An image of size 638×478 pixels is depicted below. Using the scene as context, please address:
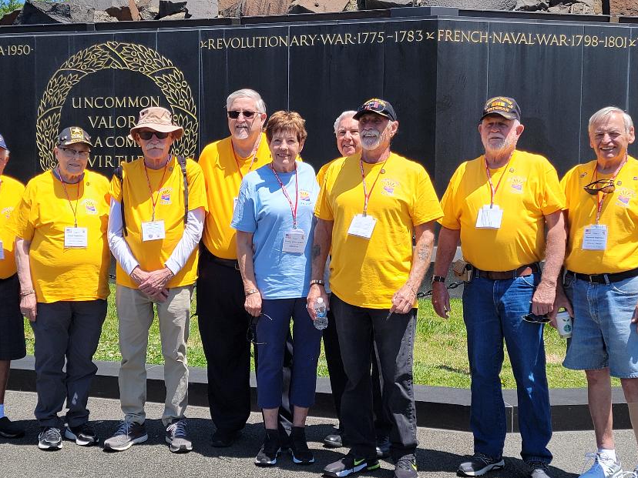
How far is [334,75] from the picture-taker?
9.50 meters

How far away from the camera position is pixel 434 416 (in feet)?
16.3

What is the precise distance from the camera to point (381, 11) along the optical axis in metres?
9.39

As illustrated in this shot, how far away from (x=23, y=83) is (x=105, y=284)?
684cm

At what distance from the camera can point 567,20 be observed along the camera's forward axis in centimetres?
947

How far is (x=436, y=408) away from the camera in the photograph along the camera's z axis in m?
4.98

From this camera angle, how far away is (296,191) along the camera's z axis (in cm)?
429

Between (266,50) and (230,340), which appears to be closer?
(230,340)

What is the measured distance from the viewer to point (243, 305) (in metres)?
4.56

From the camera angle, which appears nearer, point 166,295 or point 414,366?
point 166,295

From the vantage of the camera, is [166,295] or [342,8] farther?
[342,8]

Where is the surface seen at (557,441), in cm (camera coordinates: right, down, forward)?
(135, 115, 467)

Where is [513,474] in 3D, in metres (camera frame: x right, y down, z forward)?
(0.98, 1.19, 4.16)

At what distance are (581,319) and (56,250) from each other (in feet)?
9.12

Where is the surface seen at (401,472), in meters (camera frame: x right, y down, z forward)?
(0.40, 1.14, 4.01)

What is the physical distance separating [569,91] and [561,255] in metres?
5.92

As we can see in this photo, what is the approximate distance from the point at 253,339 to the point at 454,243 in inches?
46.6

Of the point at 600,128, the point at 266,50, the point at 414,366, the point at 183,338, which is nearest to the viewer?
the point at 600,128

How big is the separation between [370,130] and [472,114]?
5408 millimetres

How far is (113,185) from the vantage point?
4523 mm

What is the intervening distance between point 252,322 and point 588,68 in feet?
21.2

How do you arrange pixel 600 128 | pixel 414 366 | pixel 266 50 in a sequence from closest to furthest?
pixel 600 128 < pixel 414 366 < pixel 266 50

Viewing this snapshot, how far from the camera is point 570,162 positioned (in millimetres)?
9293
